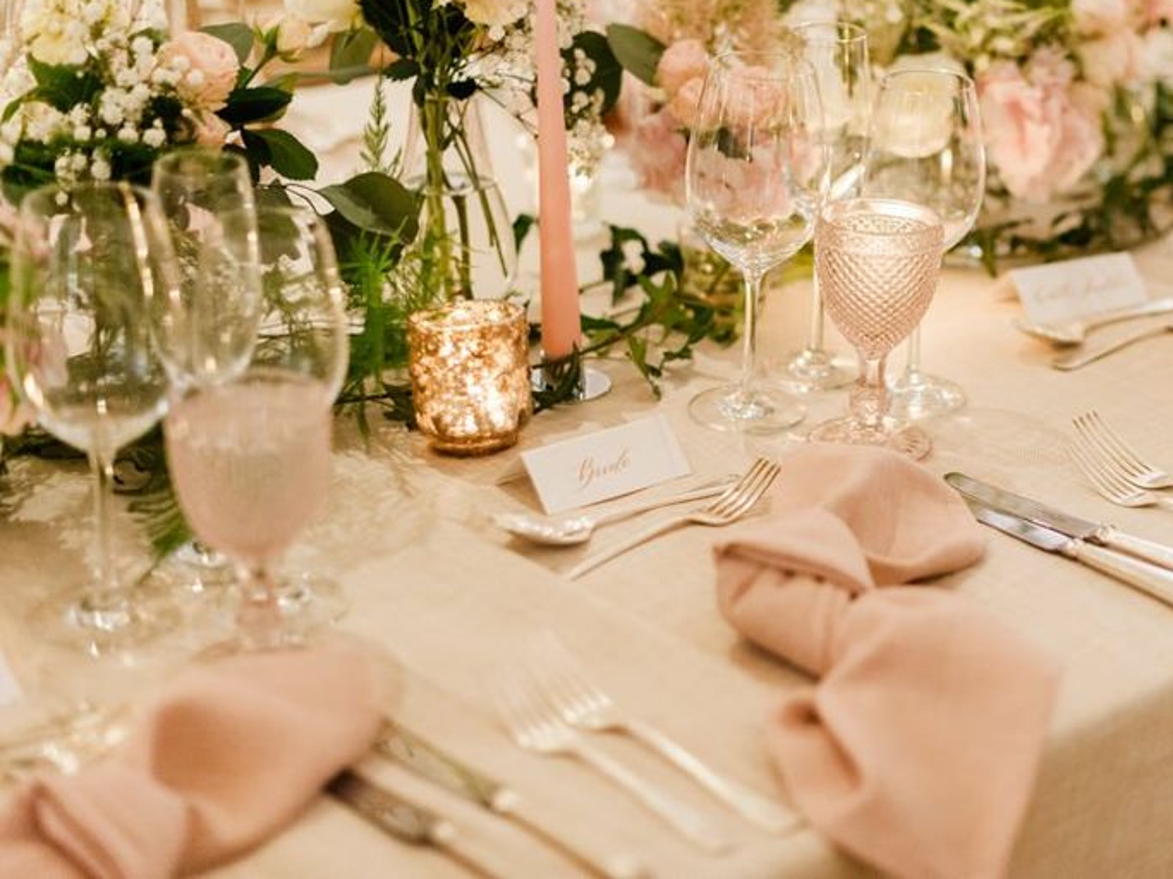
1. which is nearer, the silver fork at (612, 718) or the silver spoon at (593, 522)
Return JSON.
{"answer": "silver fork"}
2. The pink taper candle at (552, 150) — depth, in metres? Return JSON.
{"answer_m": 1.6}
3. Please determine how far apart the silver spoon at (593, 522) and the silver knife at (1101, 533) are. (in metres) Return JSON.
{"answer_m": 0.3}
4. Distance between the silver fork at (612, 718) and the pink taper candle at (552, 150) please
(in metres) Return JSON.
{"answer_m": 0.5}
